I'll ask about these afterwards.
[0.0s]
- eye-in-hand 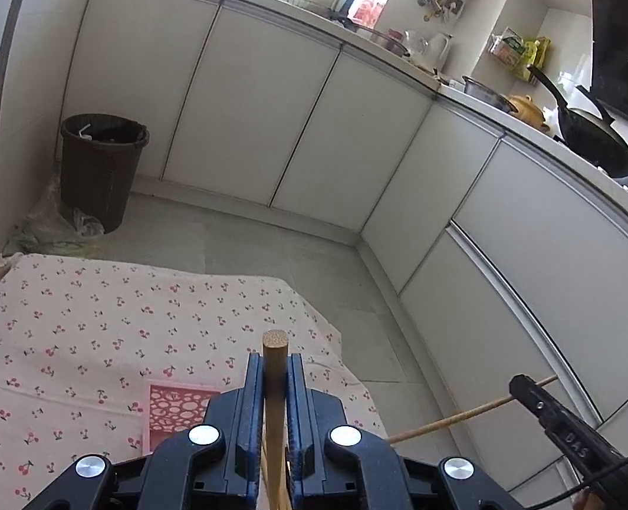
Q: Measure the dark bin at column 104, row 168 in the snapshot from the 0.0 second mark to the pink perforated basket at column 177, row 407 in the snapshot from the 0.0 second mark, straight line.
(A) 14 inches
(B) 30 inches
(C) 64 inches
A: B
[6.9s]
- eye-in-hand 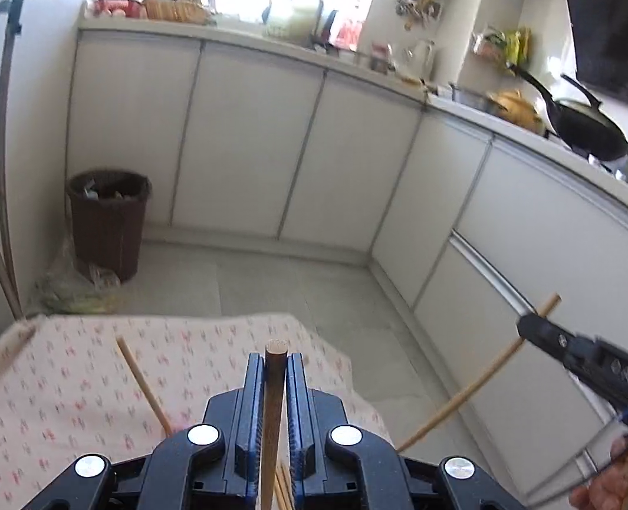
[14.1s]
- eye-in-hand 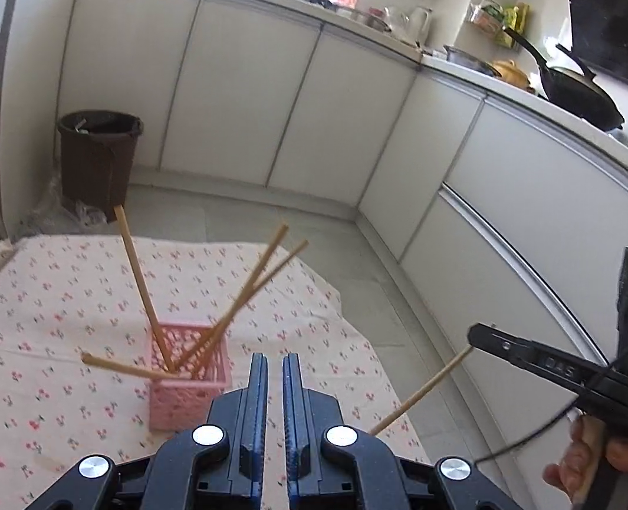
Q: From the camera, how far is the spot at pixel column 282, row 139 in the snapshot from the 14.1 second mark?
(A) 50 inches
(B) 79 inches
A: A
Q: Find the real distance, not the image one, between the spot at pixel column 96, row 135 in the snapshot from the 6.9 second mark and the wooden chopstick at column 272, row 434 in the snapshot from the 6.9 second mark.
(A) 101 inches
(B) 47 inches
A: B
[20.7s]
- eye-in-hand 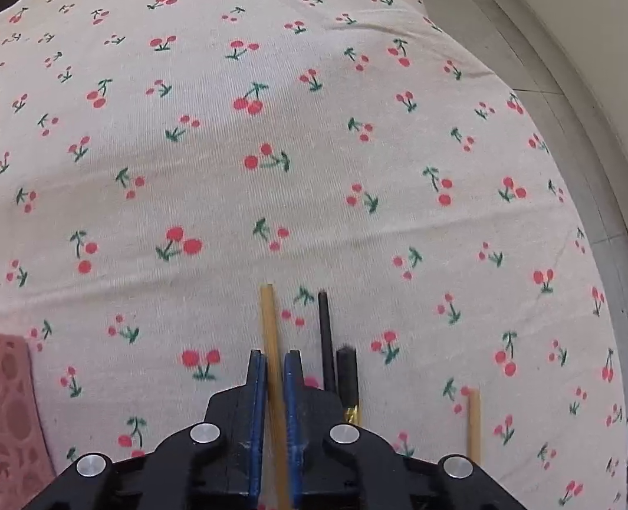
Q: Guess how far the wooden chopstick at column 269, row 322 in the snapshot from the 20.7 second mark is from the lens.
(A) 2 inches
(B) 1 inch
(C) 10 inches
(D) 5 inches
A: D
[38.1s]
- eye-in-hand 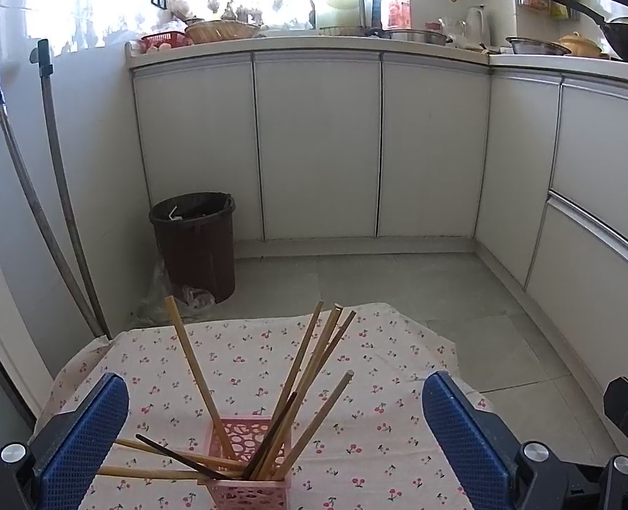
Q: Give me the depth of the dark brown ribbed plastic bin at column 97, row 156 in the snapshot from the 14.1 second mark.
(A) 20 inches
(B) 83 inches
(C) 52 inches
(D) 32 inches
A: D
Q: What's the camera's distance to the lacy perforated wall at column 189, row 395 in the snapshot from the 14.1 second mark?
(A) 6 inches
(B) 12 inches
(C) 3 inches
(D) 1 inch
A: B
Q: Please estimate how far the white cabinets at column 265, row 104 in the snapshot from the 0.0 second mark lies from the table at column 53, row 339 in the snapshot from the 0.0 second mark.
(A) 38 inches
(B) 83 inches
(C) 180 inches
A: A
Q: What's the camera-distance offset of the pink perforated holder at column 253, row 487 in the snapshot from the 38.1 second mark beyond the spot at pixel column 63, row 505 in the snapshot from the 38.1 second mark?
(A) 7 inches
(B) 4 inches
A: A
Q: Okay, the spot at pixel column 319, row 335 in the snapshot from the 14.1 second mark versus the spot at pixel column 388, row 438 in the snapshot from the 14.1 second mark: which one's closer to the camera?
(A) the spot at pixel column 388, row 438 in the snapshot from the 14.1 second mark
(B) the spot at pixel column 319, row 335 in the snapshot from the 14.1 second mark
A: A
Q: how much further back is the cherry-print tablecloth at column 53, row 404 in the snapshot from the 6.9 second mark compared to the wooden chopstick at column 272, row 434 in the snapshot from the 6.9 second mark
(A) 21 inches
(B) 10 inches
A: B
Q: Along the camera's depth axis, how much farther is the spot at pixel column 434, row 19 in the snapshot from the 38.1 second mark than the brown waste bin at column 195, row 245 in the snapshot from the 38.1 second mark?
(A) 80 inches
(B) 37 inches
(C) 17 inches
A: C
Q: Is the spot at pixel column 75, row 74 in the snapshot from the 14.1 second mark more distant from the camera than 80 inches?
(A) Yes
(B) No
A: B
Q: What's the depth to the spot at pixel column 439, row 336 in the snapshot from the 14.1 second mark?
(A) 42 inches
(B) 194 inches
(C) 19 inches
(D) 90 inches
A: A
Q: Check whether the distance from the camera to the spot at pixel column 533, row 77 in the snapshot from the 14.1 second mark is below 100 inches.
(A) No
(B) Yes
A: B
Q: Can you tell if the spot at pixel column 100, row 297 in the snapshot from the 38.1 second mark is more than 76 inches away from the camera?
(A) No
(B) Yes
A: A
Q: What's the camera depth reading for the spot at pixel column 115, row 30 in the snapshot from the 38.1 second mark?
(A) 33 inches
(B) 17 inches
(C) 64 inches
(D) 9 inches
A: A
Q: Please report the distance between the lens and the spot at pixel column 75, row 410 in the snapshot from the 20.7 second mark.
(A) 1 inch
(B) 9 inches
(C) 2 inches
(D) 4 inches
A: D
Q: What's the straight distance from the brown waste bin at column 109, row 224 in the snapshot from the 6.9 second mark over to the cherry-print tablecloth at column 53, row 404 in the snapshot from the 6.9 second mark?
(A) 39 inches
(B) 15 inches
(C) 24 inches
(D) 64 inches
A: C
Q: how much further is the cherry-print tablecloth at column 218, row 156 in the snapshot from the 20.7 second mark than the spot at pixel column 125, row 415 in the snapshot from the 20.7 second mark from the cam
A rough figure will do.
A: 1 inch
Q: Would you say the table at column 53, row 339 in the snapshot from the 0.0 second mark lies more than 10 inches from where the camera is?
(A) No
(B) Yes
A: B
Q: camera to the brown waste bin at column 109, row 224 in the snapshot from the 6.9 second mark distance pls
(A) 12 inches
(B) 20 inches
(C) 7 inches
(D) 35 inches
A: D
